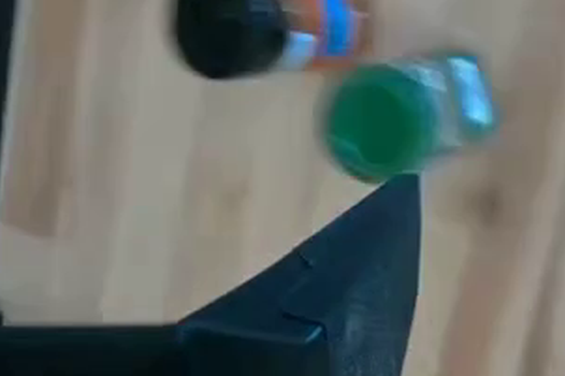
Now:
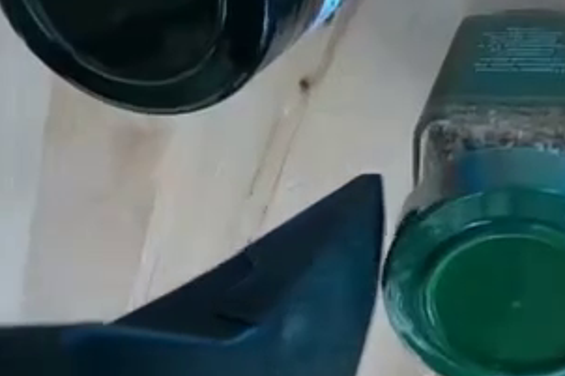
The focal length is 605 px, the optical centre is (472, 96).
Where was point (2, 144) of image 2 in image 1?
[157, 217]
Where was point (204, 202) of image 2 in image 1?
[274, 237]
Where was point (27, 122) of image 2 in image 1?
[172, 198]
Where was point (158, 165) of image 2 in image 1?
[246, 214]
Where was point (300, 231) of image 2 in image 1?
on the gripper
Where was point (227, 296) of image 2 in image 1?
on the gripper
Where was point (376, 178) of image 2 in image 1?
on the gripper
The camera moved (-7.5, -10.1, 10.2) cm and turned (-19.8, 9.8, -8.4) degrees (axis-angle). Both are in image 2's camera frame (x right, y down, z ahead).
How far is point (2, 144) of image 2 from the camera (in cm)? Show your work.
Match in image 1: (157, 217)
Lens distortion: too large to triangulate
Estimated depth ≈ 23.2 cm
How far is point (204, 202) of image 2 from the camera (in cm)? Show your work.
Match in image 1: (274, 237)
Lens distortion: small
With the camera's turn undone = (274, 237) rotated by (19.8, -9.8, 8.4) degrees = (150, -12)
Shift in y = -12 - 202 = -214 px
Pixels from centre = -12 - 96 = -108 px
Depth = (focal length * move down - pixels from centre * move ahead) / shift = (605 * (-10.1) - (-108) * 10.2) / (-214) = (-6110.5 - (-1101.6)) / (-214) = -5008.9 / (-214) = 23.4 cm
